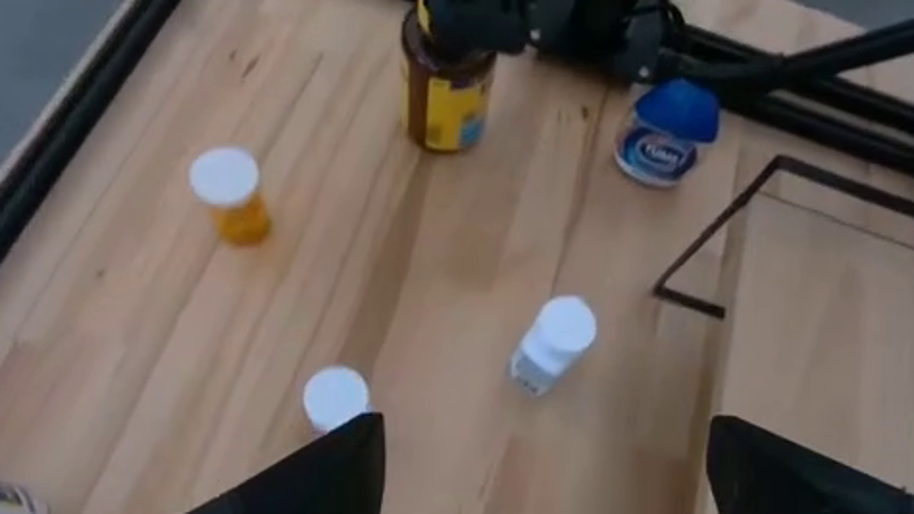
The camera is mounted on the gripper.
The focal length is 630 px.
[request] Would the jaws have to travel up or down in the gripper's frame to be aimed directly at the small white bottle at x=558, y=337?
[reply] down
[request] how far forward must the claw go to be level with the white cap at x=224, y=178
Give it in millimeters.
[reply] 341
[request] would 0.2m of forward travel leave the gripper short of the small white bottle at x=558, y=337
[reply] yes
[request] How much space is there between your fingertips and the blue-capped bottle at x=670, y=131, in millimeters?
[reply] 448
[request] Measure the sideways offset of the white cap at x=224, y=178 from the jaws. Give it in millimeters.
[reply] left: 201
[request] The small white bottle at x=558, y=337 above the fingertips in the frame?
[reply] yes
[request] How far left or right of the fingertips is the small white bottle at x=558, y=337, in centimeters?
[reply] right: 3
